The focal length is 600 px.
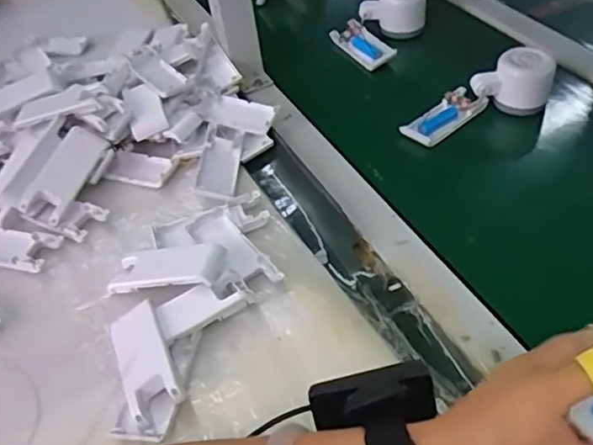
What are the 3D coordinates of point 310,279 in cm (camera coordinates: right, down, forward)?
(1.2, 4.7, 49.6)

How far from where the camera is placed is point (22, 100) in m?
0.665

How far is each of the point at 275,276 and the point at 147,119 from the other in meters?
0.243

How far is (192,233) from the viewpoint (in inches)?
21.05

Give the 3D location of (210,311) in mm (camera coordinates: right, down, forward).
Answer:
(-65, 68, 455)

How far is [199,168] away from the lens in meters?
0.606

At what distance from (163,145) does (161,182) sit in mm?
59

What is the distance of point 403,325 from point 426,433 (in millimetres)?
172

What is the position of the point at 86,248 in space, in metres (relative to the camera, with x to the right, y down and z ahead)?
(-0.194, 0.024, 0.557)

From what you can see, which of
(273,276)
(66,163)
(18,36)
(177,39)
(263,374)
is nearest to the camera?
(263,374)

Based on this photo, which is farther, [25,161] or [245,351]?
[25,161]

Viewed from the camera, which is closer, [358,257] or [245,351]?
[245,351]

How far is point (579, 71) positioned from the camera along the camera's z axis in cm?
63.0

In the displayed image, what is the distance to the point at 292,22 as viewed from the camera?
964 millimetres

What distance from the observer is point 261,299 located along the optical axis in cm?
48.3

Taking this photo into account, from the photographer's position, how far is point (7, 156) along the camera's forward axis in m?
0.632

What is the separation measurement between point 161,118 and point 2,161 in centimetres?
17.2

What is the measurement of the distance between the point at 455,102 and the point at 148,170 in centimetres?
33.5

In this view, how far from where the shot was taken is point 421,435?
29.5 centimetres

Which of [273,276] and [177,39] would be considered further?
[177,39]

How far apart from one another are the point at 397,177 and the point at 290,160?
0.130 meters

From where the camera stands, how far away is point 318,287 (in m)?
0.490

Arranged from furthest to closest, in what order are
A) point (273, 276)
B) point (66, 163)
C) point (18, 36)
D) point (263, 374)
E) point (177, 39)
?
point (18, 36), point (177, 39), point (66, 163), point (273, 276), point (263, 374)
